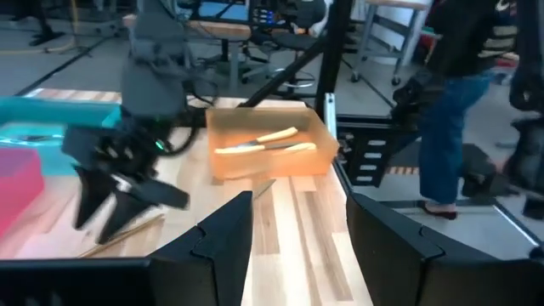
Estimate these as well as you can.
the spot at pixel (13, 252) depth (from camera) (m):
0.362
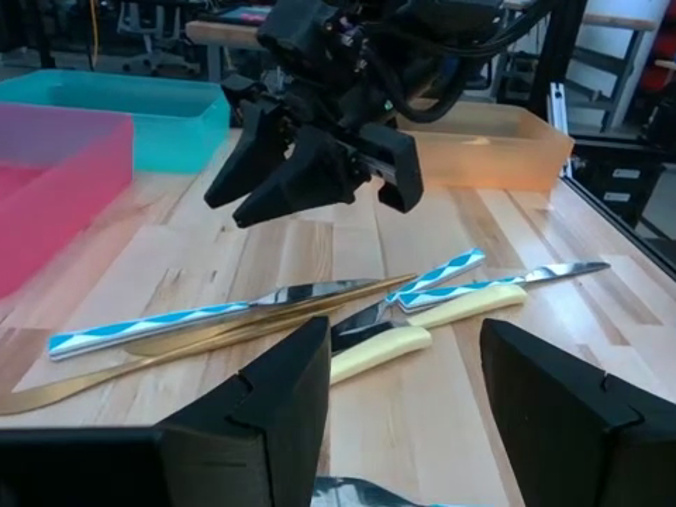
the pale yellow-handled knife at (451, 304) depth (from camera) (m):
0.330
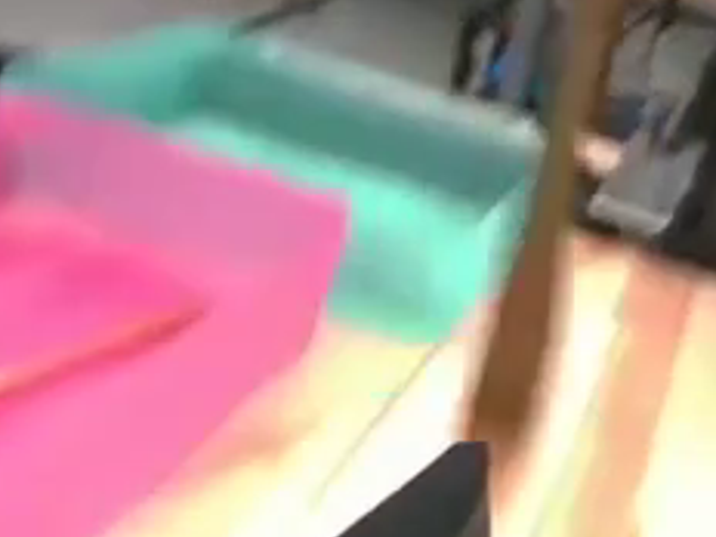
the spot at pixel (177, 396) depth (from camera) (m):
0.366
